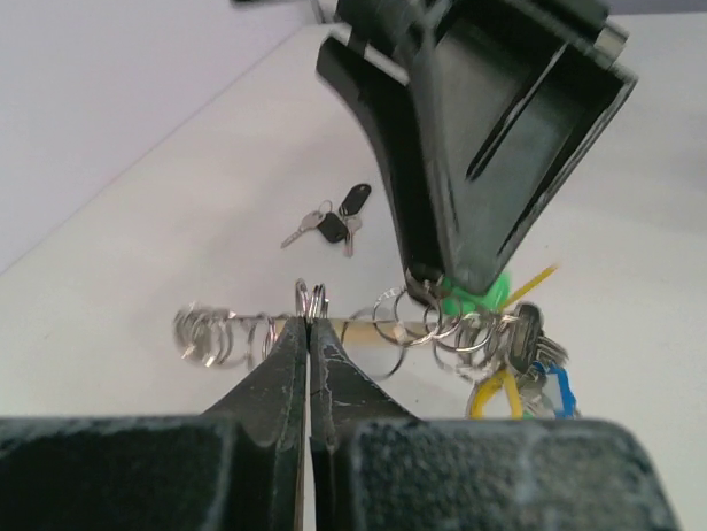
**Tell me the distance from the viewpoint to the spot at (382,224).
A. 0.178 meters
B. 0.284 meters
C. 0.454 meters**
C. 0.454 meters

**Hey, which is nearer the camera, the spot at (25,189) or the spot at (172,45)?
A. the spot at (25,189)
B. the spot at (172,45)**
A. the spot at (25,189)

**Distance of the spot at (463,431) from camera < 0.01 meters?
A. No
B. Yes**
A. No

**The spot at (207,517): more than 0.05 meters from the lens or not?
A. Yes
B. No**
B. No

